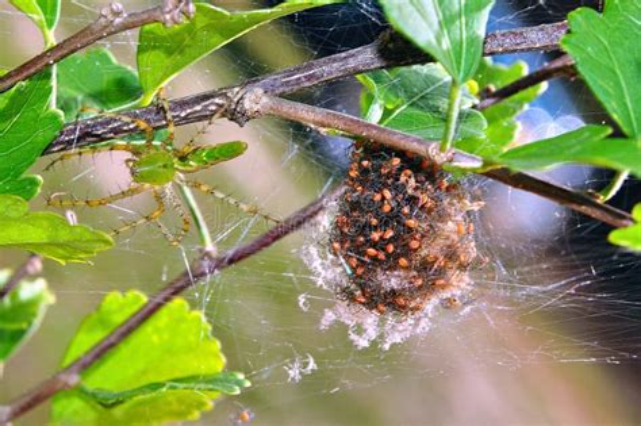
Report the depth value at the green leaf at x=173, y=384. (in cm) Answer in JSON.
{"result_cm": 25.4}
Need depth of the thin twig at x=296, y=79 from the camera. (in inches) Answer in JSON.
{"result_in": 9.0}
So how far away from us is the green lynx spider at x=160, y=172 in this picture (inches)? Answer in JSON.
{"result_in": 9.8}
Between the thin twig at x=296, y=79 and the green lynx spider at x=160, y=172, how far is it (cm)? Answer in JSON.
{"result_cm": 4.2}
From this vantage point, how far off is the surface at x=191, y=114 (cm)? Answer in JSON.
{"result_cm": 23.4}
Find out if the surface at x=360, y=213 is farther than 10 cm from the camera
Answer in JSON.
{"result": true}
